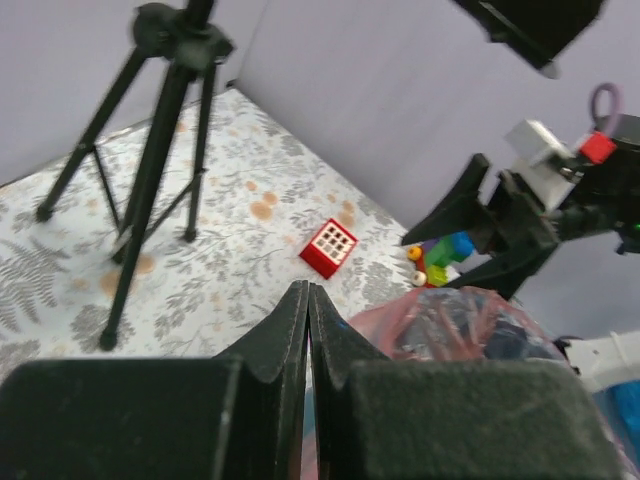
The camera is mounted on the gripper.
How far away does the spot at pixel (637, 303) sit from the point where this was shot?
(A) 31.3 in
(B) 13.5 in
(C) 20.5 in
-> (A) 31.3 in
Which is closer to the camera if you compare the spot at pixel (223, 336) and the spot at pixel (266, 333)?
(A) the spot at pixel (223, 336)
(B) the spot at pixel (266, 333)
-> (B) the spot at pixel (266, 333)
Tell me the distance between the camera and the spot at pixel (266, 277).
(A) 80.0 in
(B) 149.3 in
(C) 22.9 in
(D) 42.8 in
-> (C) 22.9 in
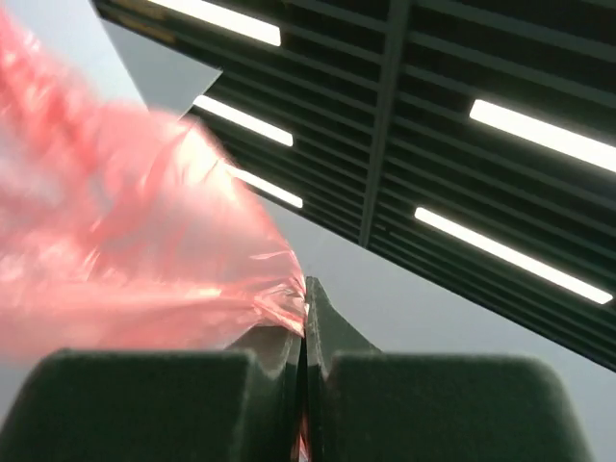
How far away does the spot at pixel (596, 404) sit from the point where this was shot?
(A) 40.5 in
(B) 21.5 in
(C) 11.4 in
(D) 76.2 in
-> (B) 21.5 in
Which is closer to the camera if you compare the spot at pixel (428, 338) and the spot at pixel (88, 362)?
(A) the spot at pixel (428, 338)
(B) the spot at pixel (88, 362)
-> (B) the spot at pixel (88, 362)
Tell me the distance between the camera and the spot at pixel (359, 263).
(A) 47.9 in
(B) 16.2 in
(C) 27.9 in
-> (C) 27.9 in
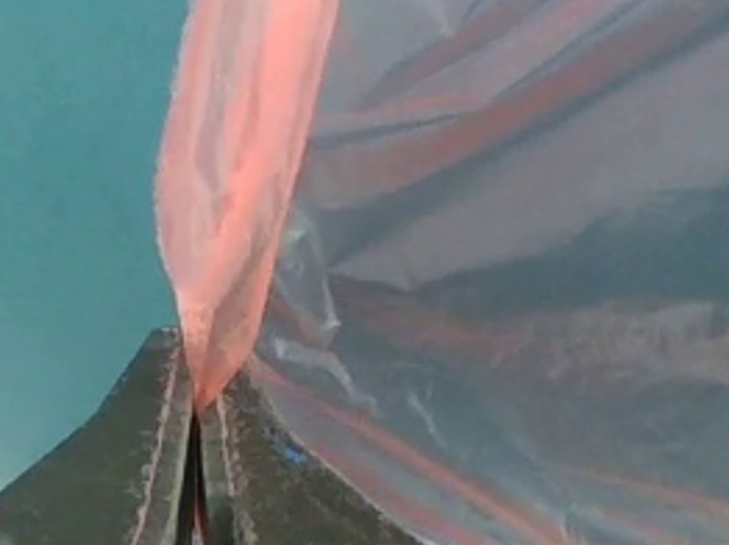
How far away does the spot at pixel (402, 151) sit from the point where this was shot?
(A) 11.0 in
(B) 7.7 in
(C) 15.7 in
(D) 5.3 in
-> (D) 5.3 in
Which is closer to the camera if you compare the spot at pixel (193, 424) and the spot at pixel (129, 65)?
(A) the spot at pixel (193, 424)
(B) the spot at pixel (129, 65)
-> (A) the spot at pixel (193, 424)
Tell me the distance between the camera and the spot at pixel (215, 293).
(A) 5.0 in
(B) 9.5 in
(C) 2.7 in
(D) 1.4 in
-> (A) 5.0 in
